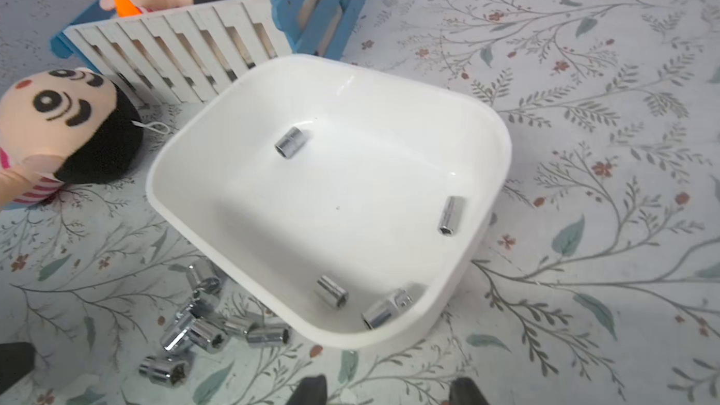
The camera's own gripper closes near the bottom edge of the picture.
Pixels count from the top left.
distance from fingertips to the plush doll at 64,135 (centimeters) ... 39
